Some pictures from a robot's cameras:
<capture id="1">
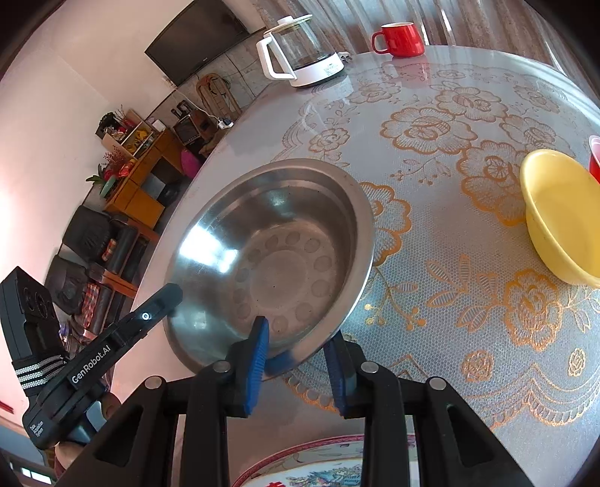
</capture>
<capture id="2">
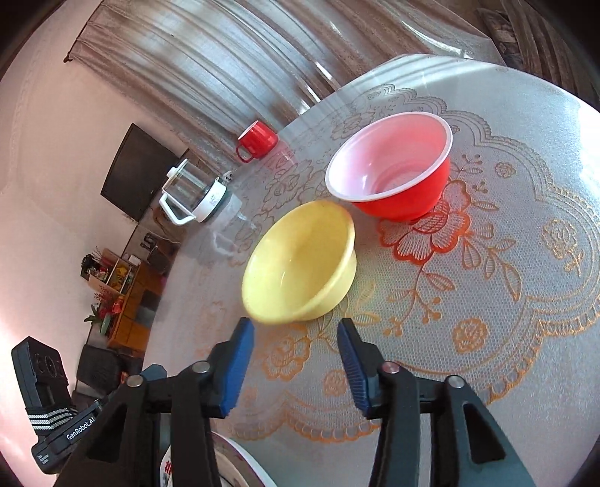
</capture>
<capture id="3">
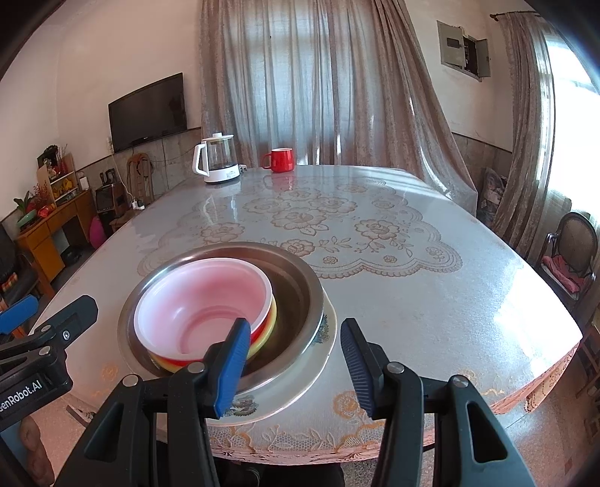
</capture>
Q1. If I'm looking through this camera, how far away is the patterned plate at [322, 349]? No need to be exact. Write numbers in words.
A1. seventeen centimetres

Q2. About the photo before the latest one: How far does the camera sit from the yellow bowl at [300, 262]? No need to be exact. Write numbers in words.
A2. twenty-three centimetres

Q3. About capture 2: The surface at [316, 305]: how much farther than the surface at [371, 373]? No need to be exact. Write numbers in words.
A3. eight centimetres

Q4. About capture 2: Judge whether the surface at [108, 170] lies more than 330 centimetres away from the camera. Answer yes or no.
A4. no

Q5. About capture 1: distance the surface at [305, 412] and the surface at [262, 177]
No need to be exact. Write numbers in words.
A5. eighteen centimetres

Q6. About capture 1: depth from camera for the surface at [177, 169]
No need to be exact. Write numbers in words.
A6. two hundred forty centimetres

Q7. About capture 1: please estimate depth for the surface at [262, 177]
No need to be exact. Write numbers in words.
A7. eighteen centimetres

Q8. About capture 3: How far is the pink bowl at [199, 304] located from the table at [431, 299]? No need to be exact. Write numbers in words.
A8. twenty-seven centimetres

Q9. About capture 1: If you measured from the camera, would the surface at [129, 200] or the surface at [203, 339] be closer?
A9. the surface at [203, 339]

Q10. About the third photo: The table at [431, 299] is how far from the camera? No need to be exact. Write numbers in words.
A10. twenty-six centimetres

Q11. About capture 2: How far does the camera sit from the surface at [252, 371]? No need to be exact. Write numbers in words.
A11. twenty centimetres

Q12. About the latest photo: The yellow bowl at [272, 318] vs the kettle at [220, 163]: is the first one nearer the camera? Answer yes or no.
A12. yes

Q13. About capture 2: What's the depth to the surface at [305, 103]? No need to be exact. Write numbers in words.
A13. one hundred forty centimetres

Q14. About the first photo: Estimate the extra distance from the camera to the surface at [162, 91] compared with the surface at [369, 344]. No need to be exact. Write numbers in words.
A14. one hundred fifty-one centimetres

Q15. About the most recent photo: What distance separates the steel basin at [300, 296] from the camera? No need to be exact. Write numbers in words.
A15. nineteen centimetres

